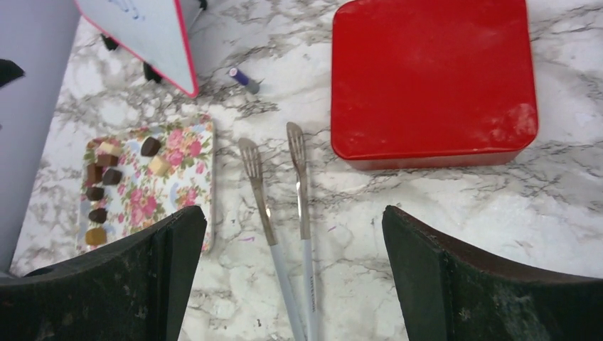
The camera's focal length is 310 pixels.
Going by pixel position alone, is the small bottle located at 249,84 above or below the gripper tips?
above
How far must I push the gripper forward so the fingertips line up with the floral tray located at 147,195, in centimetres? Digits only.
21.3
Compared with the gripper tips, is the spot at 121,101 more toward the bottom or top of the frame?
top
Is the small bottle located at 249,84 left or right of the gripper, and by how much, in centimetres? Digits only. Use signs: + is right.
-7.0
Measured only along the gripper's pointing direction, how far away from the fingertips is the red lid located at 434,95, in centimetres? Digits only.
16.3
